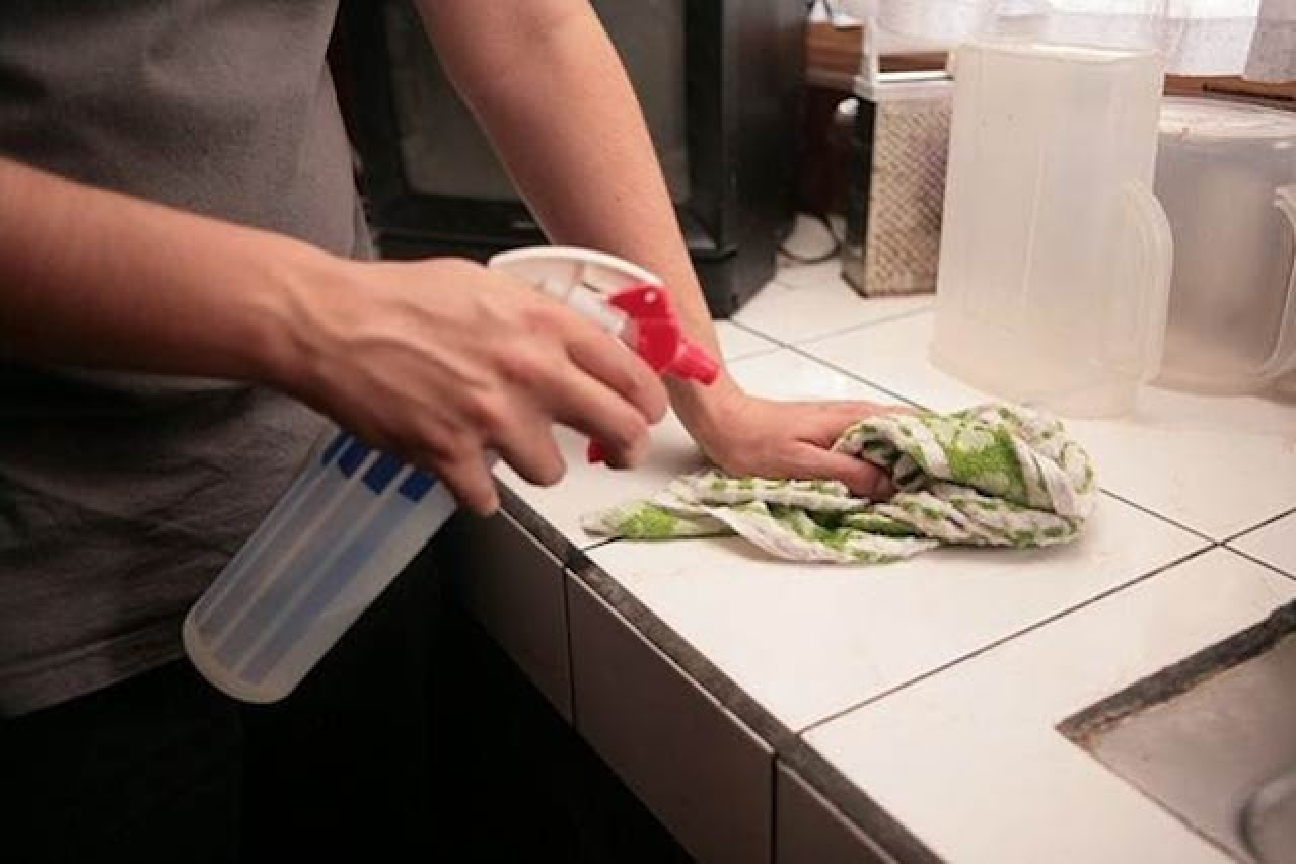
Has the pitcher handle at (1150, 272) got more than 2 m of space between it and the camera? Return a boolean.
false
Ranking point (416, 207) and point (718, 682) by distance from the camera, which comes out farther?
That would be point (416, 207).
Tell me how far it is between the pitcher handle at (1150, 272) and the dish towel at (927, 501). Answer in meters. Round it.
The distance is about 0.3 m.
